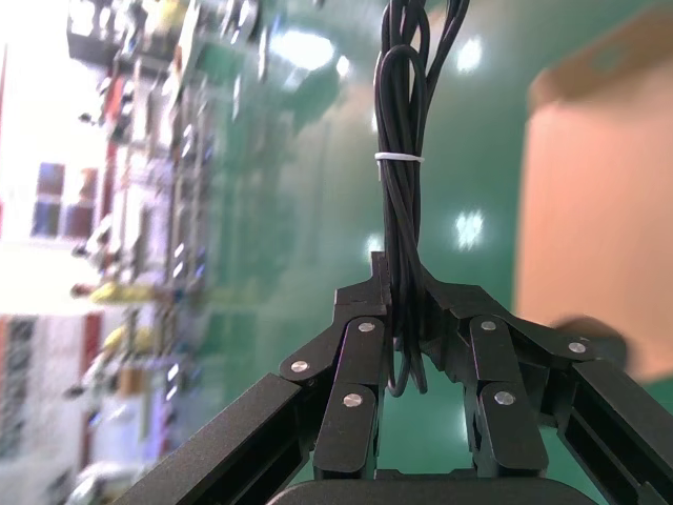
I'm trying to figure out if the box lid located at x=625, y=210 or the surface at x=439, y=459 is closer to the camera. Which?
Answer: The box lid located at x=625, y=210.
